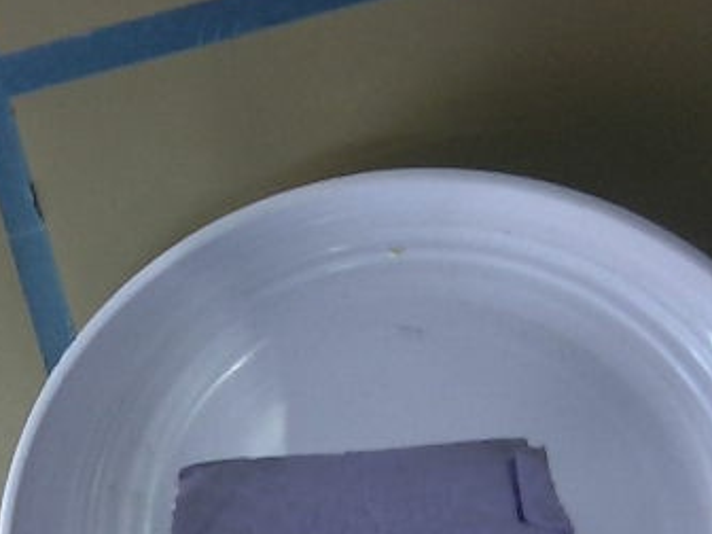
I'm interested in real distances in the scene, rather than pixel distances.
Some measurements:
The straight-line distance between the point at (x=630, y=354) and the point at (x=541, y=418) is 2.6 cm.
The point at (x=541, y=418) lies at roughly 24.1 cm from the camera.
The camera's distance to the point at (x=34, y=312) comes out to 24.6 cm.
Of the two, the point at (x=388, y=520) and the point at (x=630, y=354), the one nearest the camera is the point at (x=388, y=520).
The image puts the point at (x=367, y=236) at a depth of 22.5 cm.
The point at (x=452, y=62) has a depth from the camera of 23.5 cm.
